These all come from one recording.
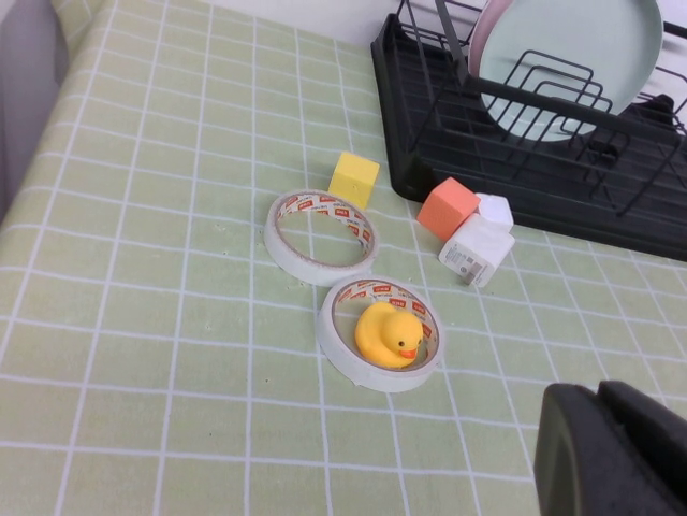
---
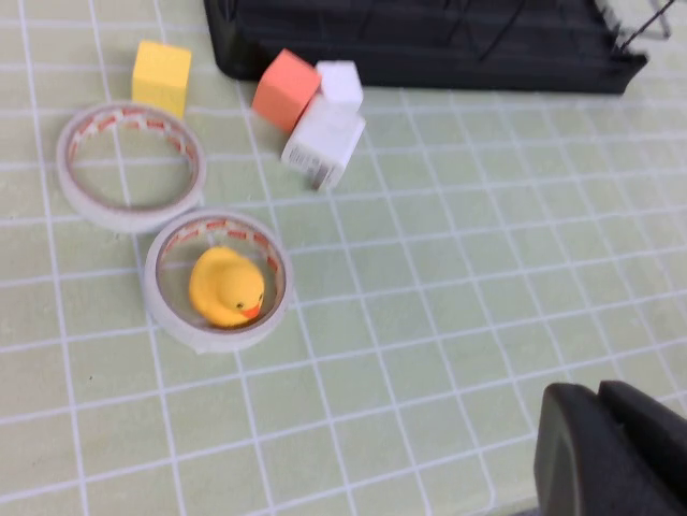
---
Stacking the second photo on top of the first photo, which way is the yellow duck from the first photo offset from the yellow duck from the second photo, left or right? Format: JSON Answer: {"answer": "right"}
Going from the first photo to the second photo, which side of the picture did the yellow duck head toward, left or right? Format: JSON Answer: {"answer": "left"}
